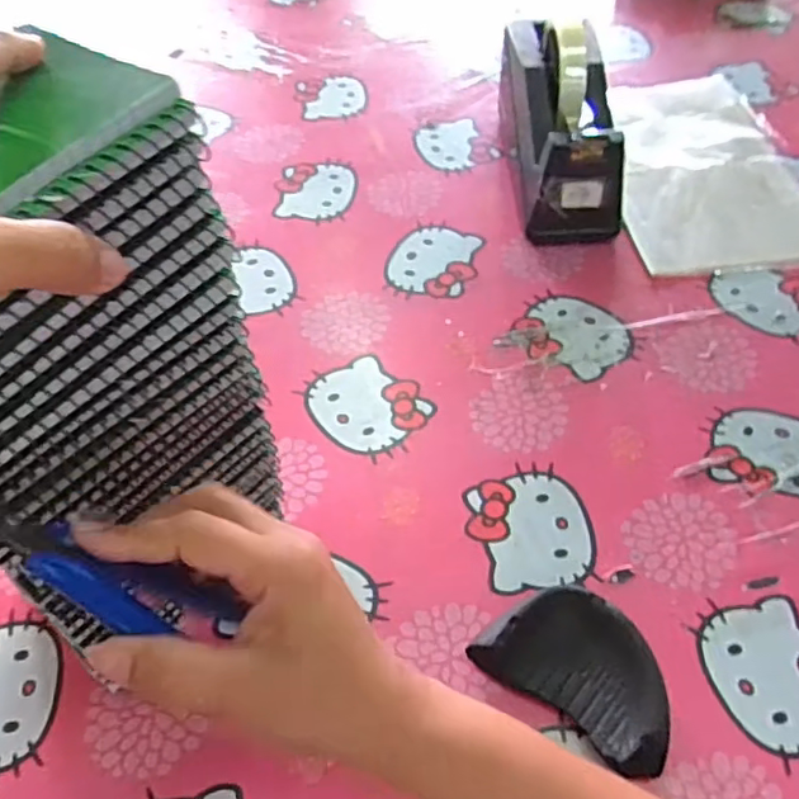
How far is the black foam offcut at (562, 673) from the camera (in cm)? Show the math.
Edges: (479, 633), (662, 773)
Physical span: about 12.2 cm
Span in the image = sqrt((662 - 479)^2 + (773 - 633)^2) = 230 px
Focal length: about 740 px
Distance = focal length * physical span / span in the image = 740 * 12.2 / 230 = 39.3 cm
